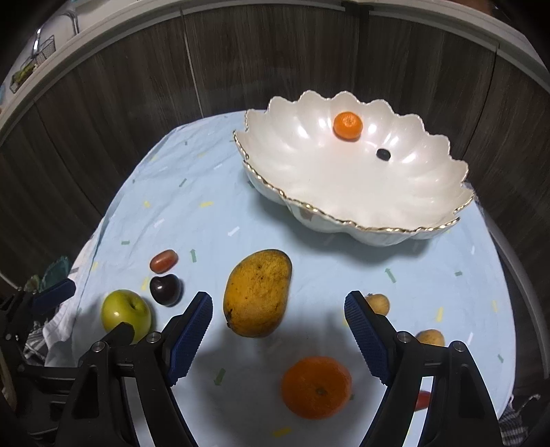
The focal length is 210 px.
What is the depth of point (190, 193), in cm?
25.2
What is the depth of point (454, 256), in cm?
17.9
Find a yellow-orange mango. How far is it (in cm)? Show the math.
Location: (257, 292)
Edge pixels: (225, 288), (288, 297)
Apparent span = √((288 - 225)² + (297 - 288)²) = 64 px
Real span ≈ 4.7 cm
Distance = focal length · real span / apparent span = 210 · 4.7 / 64 = 15.4 cm
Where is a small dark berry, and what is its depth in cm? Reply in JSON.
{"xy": [382, 154], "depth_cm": 26.4}
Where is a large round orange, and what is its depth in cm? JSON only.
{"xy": [316, 387], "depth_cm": 10.3}
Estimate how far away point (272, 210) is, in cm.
23.0
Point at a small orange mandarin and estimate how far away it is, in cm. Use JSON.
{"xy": [348, 126], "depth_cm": 27.4}
